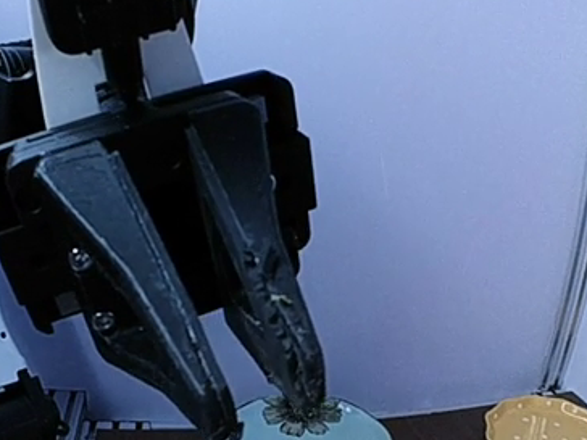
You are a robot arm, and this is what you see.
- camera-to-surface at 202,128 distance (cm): 13.5
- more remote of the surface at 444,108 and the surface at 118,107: surface at 444,108
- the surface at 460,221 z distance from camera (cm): 72.0
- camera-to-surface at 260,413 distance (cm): 64.7
